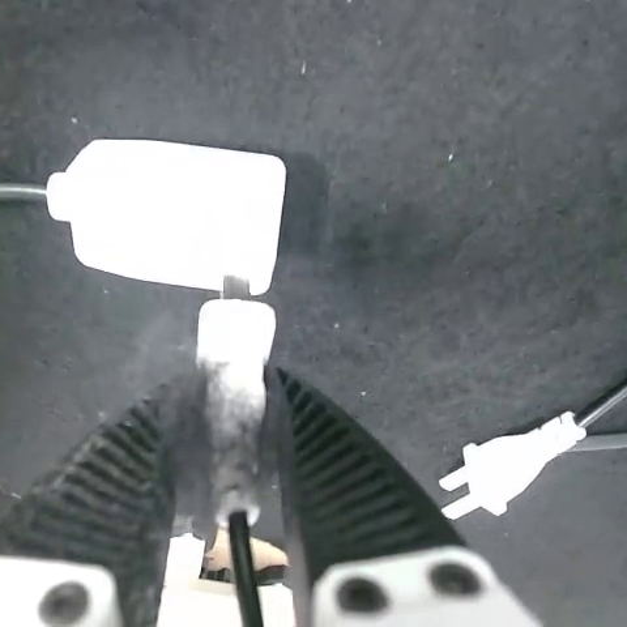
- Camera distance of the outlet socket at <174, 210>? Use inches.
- 5.3 in
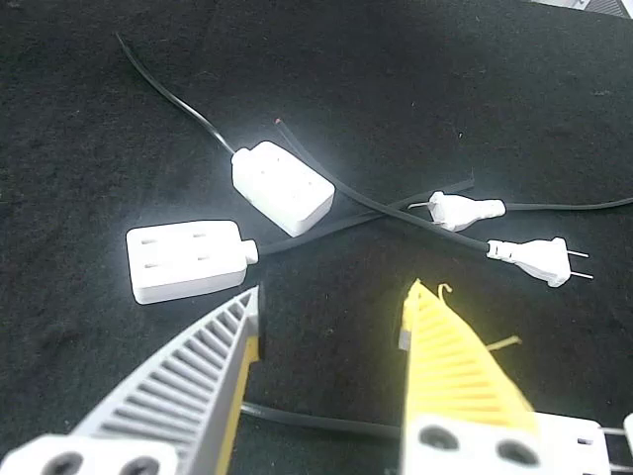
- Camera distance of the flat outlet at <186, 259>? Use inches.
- 7.5 in
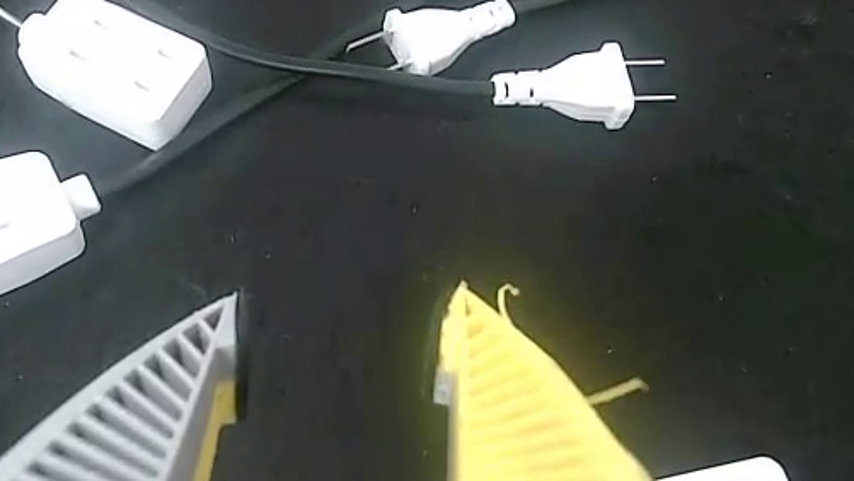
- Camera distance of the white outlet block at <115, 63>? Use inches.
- 8.5 in
